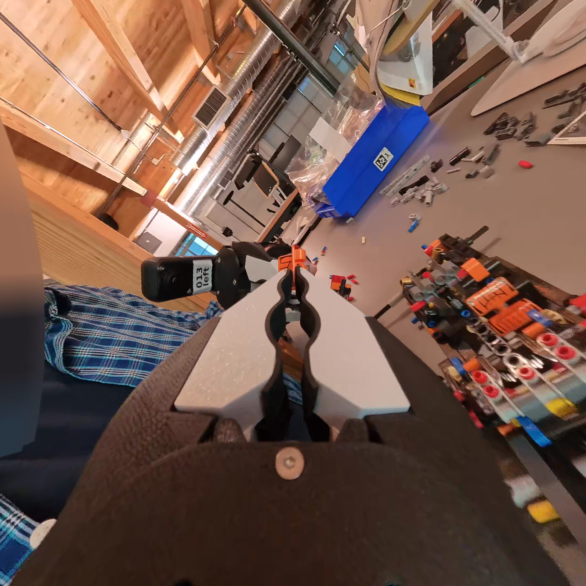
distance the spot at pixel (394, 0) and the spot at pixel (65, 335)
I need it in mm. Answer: 551
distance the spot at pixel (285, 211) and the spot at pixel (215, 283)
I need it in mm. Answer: 1907
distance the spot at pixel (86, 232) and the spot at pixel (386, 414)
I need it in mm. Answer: 882
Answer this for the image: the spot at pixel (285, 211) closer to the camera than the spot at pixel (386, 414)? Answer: No.
